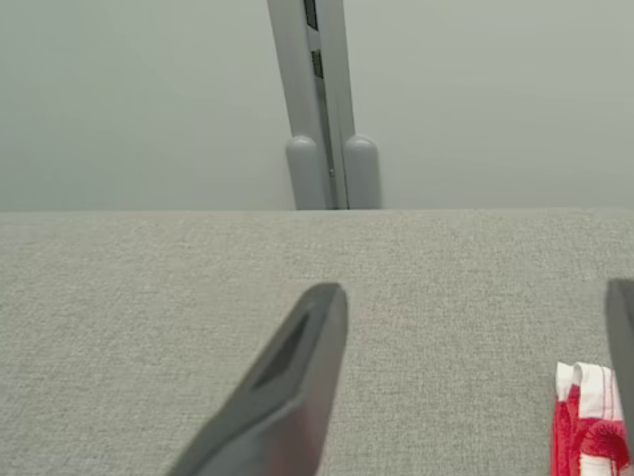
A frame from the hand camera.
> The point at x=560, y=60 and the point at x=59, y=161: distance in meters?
0.624 meters
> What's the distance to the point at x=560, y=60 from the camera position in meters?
0.693 meters
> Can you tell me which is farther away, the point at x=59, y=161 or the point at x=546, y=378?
the point at x=59, y=161
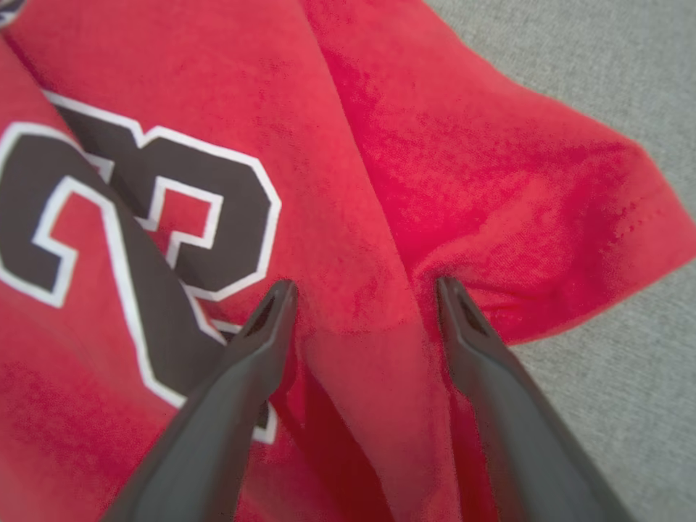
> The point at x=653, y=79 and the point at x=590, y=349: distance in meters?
0.106 meters
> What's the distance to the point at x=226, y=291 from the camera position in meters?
0.105 meters
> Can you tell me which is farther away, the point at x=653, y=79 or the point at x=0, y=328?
the point at x=653, y=79
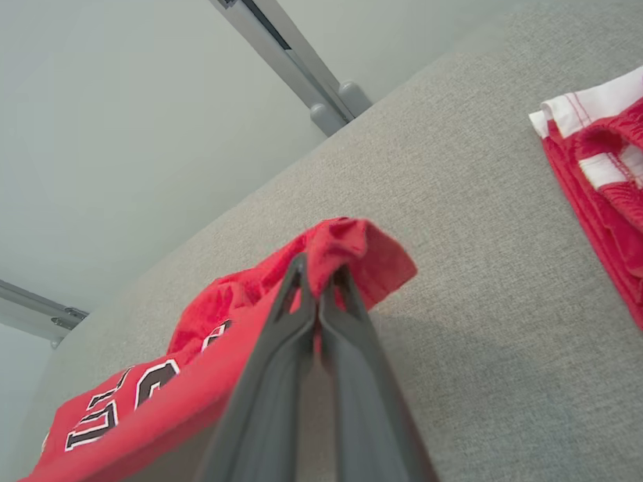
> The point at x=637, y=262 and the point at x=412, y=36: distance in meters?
0.622 meters
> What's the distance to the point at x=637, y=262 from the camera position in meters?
0.172 meters
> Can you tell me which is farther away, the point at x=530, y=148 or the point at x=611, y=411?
the point at x=530, y=148
